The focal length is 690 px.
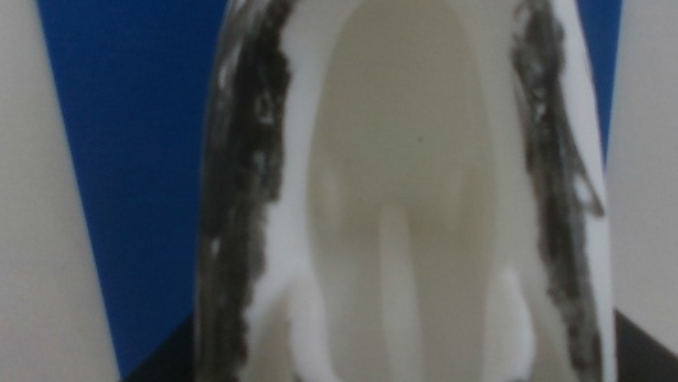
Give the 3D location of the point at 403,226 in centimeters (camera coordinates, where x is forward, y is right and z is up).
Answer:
(11.2, 1.1, -0.6)

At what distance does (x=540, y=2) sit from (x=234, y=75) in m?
0.063

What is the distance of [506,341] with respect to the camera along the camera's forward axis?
0.083m

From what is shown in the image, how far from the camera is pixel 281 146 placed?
0.080 m

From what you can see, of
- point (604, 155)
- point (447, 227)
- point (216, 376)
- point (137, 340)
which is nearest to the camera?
point (216, 376)

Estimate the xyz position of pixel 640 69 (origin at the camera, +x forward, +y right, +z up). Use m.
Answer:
(0.122, 0.055, 0.022)

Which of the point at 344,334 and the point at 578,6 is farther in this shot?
the point at 578,6

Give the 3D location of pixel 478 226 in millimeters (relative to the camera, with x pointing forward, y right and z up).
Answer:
(103, 21, -5)

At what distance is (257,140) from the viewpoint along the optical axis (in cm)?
7.9

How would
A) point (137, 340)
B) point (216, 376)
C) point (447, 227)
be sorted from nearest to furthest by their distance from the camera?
1. point (216, 376)
2. point (447, 227)
3. point (137, 340)

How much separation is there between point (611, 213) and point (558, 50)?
0.035 meters

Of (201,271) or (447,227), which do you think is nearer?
(201,271)

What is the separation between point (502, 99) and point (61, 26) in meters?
0.081

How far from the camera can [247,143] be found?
0.258 ft

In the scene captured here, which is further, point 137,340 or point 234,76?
point 137,340

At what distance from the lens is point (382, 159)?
11.5cm

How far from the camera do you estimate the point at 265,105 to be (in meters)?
0.079

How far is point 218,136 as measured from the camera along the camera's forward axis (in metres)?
0.081

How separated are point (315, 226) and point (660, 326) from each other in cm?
8.4

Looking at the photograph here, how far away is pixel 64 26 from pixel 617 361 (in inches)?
4.14

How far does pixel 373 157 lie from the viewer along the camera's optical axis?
115mm

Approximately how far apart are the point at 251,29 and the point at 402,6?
0.032 meters

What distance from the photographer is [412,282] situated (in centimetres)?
10.3
